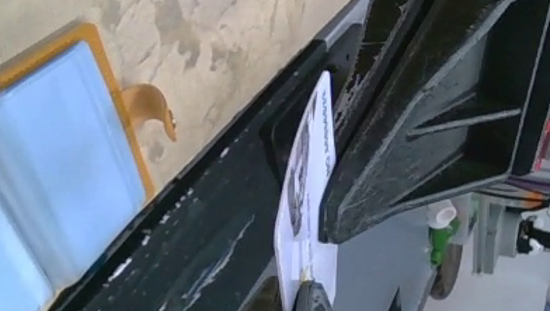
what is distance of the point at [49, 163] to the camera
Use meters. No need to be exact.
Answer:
Around 0.28 meters.
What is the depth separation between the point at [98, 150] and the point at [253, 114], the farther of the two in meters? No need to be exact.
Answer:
Around 0.14 meters deeper.
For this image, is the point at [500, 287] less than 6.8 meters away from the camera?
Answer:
Yes
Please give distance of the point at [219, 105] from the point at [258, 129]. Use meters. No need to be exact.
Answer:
Around 0.05 meters, point to point.
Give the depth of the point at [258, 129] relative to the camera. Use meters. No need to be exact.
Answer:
The point at [258, 129] sits about 0.45 meters away.
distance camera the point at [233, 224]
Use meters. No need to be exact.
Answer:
I'd estimate 0.43 meters.
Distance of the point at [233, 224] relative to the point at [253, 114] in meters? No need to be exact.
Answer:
I get 0.08 meters.
